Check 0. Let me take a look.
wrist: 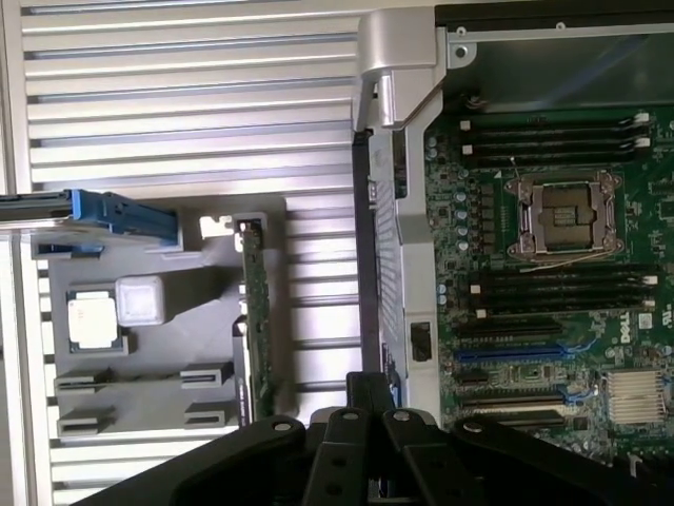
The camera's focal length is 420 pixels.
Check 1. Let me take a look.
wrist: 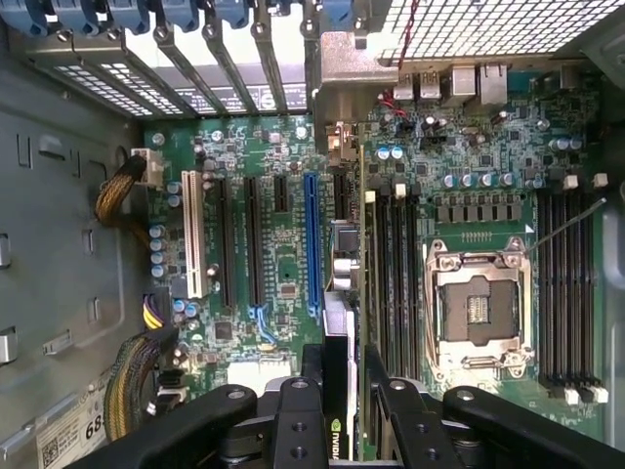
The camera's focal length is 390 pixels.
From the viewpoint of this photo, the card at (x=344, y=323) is 14 centimeters away.
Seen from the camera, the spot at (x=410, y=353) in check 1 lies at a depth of 27 centimeters.
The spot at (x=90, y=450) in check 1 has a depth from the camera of 21 centimeters.
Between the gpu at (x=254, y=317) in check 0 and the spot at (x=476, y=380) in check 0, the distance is 20 centimeters.
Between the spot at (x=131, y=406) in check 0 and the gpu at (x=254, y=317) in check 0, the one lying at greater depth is the spot at (x=131, y=406) in check 0.
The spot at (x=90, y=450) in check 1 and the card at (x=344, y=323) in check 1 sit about 17 centimeters from each other.
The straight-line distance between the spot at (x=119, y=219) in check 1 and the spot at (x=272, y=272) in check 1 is 10 centimeters.
